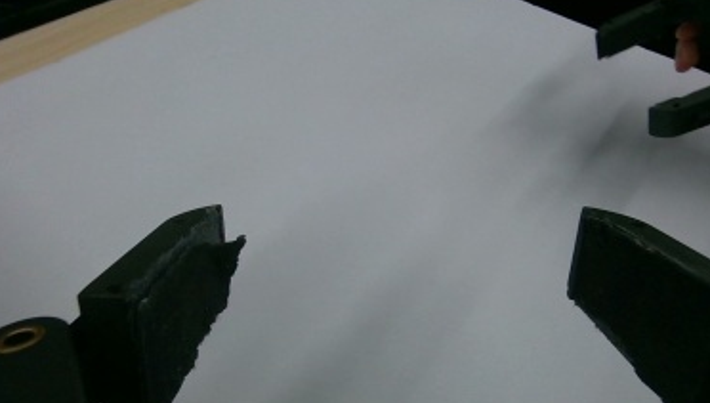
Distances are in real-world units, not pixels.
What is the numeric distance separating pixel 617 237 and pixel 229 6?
45.3 cm

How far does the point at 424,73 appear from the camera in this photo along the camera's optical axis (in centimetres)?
38.0

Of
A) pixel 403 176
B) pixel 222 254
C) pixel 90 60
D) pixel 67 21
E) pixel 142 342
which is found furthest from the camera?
pixel 67 21

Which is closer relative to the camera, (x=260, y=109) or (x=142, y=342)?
(x=142, y=342)

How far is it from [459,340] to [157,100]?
0.948ft

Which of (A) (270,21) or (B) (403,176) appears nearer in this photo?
(B) (403,176)

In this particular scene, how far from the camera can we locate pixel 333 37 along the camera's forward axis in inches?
16.14

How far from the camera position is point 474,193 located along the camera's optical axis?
293mm

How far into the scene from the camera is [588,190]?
30.1cm

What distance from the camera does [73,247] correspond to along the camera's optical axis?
0.828 feet

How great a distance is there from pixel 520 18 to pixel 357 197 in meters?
0.312

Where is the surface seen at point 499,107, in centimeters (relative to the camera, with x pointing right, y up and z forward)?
(12.5, 8.1, 35.5)

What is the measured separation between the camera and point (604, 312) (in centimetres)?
8.3

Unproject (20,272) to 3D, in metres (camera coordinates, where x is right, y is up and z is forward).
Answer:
(-0.194, -0.041, 0.242)

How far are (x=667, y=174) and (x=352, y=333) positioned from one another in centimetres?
27.4

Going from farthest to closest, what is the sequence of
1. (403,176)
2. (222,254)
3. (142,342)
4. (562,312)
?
(403,176) → (562,312) → (222,254) → (142,342)

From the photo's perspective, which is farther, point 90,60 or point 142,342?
point 90,60

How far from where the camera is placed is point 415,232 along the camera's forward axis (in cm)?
27.1

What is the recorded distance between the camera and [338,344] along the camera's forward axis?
22.5 centimetres

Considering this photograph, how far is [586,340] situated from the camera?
0.234m

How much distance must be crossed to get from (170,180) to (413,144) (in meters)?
0.178

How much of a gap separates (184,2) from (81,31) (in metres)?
0.105

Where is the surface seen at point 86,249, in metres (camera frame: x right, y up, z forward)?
(-0.162, -0.029, 0.252)
